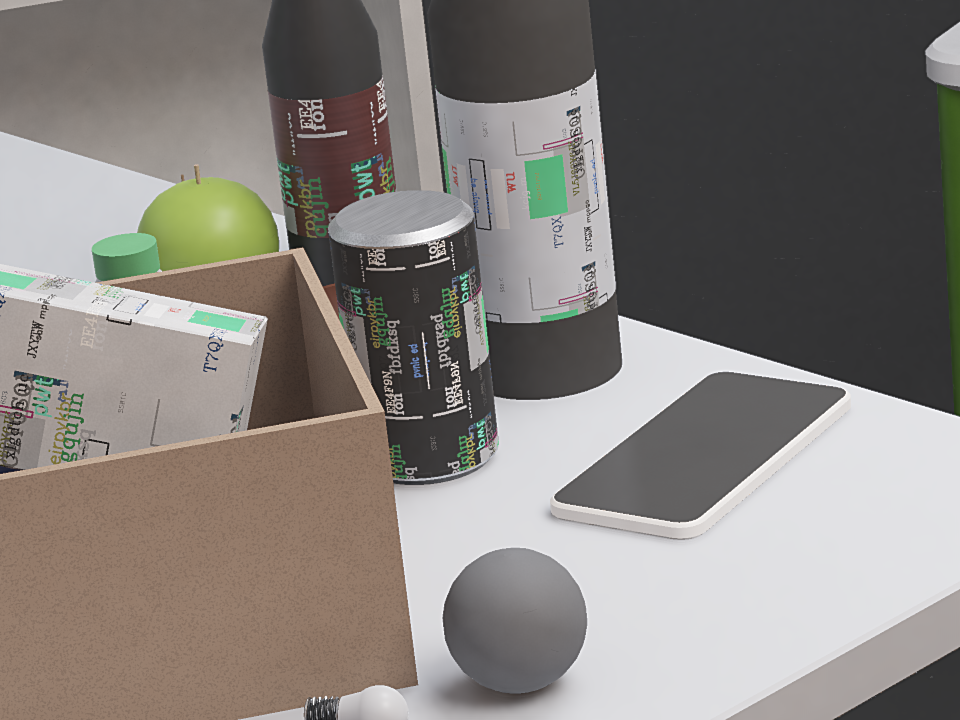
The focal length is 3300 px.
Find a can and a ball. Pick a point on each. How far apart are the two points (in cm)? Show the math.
Can: pixel (419, 328), depth ~ 147.0 cm
Ball: pixel (514, 620), depth ~ 127.5 cm
Gap in the image plane ~ 12.2 cm
Depth gap = 147.0 - 127.5 = 19.5 cm
Distance = sqrt(gap in the image plane**2 + depth gap**2) = sqrt(12.2**2 + 19.5**2) = 23.0 cm
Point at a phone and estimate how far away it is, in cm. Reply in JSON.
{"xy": [700, 455], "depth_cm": 148.2}
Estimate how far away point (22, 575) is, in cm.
127.0
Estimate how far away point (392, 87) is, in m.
2.718
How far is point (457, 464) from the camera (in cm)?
149.9
